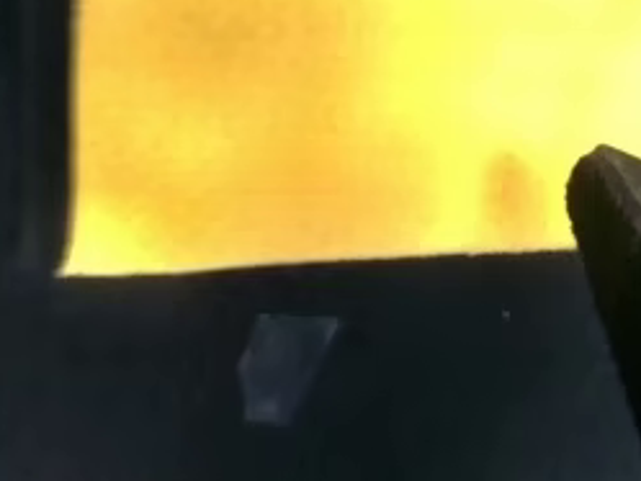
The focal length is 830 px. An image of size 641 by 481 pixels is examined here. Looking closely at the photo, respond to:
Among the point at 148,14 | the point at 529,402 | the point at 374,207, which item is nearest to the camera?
the point at 148,14

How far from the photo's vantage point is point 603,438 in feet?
0.697

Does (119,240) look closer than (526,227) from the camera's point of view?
Yes

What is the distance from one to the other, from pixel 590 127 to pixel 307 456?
9.0cm

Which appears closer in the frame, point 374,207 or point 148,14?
point 148,14

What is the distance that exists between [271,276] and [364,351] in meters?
0.028

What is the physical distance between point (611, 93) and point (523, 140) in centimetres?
2.0

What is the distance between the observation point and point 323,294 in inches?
6.83

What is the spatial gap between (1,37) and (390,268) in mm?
89

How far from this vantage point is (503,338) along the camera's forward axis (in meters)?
0.193

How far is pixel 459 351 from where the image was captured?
0.623 feet

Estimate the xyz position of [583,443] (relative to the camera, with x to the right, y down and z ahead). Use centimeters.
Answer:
(6.1, 4.8, 21.1)

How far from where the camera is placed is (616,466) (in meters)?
0.217

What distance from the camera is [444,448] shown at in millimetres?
195

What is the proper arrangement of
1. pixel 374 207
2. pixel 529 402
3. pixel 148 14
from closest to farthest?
1. pixel 148 14
2. pixel 374 207
3. pixel 529 402

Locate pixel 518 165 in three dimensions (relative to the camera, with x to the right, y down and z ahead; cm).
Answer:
(3.8, -1.5, 17.8)

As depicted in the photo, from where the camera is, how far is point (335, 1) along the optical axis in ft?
0.512

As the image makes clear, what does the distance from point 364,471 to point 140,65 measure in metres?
0.102

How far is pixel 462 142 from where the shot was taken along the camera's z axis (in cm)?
17.2

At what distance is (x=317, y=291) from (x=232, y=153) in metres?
0.036

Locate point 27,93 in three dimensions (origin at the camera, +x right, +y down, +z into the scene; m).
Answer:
(-0.051, -0.026, 0.141)

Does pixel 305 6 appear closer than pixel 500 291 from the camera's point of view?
Yes

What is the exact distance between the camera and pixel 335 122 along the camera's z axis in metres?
0.161
